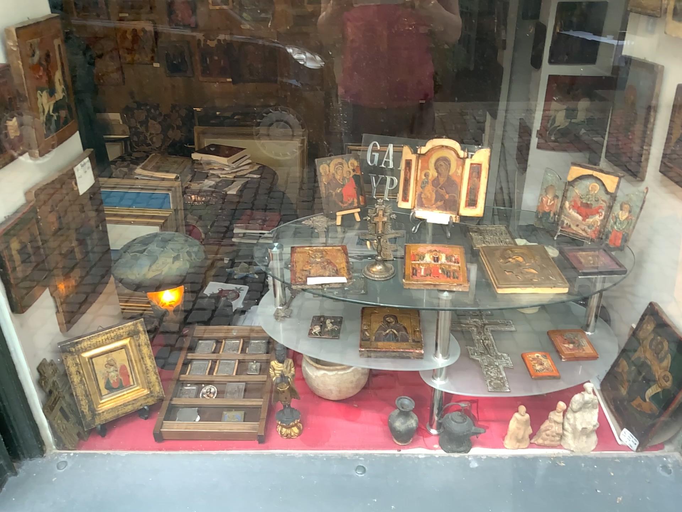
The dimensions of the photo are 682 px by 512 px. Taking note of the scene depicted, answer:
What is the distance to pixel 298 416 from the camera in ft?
4.66

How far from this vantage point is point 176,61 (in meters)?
0.91

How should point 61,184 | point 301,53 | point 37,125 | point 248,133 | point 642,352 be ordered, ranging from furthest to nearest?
1. point 642,352
2. point 61,184
3. point 37,125
4. point 248,133
5. point 301,53

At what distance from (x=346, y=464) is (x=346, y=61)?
855 millimetres

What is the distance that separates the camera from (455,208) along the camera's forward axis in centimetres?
106

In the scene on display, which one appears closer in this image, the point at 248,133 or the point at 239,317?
the point at 248,133

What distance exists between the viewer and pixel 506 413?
1417mm

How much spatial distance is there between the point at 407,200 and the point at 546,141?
25cm

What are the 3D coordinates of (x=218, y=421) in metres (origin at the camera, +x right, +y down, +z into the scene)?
(-0.29, 0.41, 1.40)

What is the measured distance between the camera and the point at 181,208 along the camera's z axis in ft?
3.39

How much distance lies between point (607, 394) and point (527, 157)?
2.50ft

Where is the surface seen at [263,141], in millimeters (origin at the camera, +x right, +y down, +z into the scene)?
(-120, -194, 956)

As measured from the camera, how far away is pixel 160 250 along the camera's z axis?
145 centimetres

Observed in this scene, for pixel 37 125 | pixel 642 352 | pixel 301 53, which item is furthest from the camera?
pixel 642 352

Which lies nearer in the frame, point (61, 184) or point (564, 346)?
point (61, 184)

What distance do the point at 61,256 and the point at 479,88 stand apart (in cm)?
99

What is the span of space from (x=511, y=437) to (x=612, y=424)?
9.6 inches

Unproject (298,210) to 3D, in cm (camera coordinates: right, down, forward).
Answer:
(-7, -8, 102)

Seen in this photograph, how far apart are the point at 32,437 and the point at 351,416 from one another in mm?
733

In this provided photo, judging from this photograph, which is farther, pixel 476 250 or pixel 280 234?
pixel 280 234

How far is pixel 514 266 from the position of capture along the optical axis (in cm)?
121

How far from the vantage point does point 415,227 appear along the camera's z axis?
4.57 ft

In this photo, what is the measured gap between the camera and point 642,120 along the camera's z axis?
3.06ft
